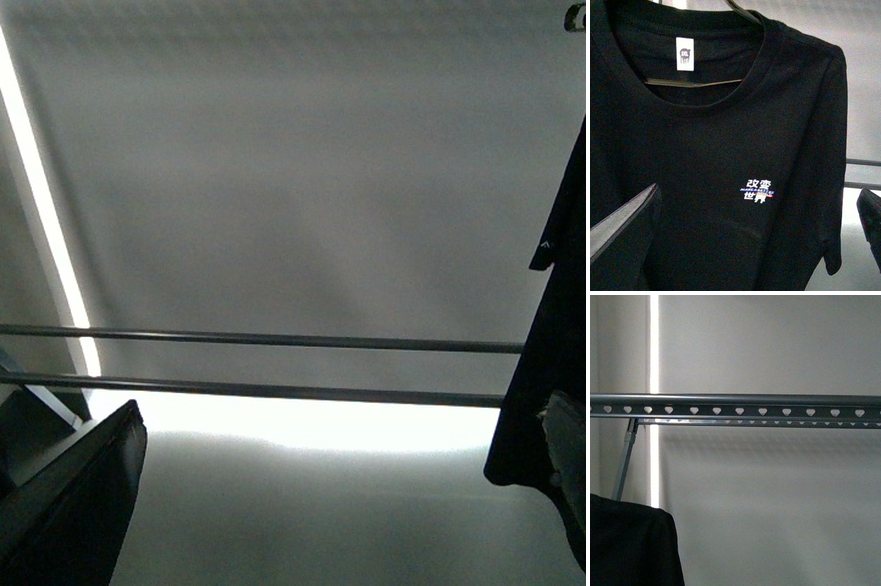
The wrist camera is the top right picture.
Please estimate the fingertips' distance from the clothes seen at (x=724, y=139).
Options: 20cm | 33cm
=> 20cm
